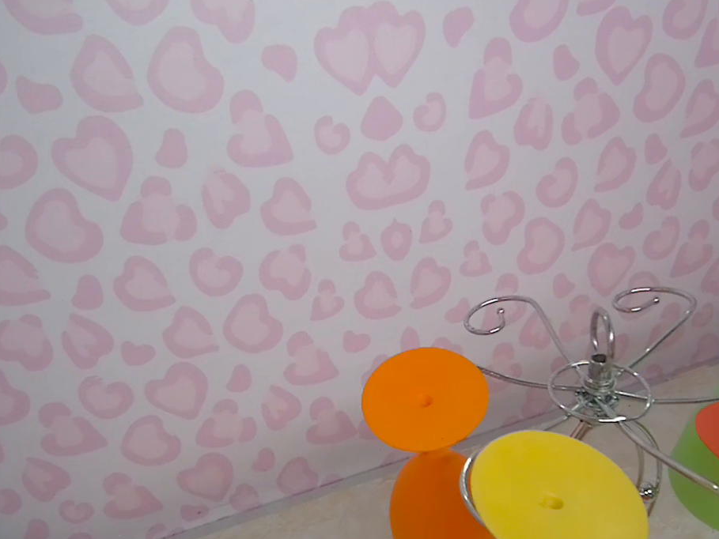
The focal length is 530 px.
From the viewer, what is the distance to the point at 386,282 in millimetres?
678

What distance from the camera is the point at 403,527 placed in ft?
1.145

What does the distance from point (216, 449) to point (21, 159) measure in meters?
0.379

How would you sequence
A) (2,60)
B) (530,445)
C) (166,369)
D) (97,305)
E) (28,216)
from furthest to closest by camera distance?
(166,369) > (97,305) > (28,216) > (2,60) > (530,445)

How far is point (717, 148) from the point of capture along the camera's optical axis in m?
0.739

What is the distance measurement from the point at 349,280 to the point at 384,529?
29.5 centimetres

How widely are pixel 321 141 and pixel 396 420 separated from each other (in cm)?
38.6

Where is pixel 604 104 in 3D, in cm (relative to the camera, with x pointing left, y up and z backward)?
(-30.2, 18.4, -68.3)

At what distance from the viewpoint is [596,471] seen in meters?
0.234

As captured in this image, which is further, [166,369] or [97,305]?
[166,369]

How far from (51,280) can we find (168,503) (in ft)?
1.024

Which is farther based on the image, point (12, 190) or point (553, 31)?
point (553, 31)

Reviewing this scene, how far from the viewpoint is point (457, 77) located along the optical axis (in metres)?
0.631

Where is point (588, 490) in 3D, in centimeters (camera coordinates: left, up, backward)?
(-10.2, -9.3, -22.5)

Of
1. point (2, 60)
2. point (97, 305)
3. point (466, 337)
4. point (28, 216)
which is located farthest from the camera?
point (466, 337)

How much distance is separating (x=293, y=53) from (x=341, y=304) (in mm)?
268

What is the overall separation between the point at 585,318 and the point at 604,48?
0.329m

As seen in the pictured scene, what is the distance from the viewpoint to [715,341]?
846mm

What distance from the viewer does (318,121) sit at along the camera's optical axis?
608mm

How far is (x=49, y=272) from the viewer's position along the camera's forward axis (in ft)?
1.890

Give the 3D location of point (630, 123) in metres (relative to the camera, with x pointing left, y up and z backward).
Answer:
(-0.342, 0.167, -0.697)

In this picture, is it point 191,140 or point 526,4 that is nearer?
point 191,140

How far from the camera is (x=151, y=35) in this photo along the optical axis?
0.547 m
